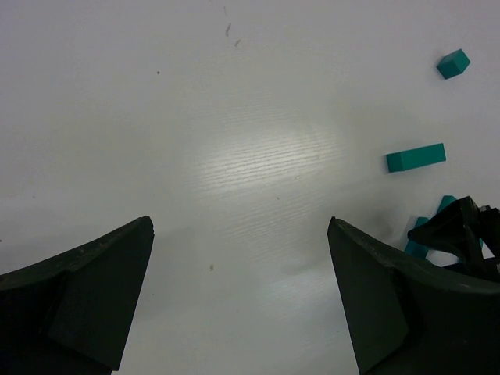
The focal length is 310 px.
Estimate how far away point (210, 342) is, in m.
0.324
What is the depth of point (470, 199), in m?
0.332
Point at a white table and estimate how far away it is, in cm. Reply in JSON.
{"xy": [234, 116], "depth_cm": 33.9}
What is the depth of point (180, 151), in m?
0.319
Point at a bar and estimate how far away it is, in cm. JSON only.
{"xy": [416, 156], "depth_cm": 39.0}
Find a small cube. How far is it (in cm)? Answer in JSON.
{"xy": [454, 63], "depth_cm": 41.7}
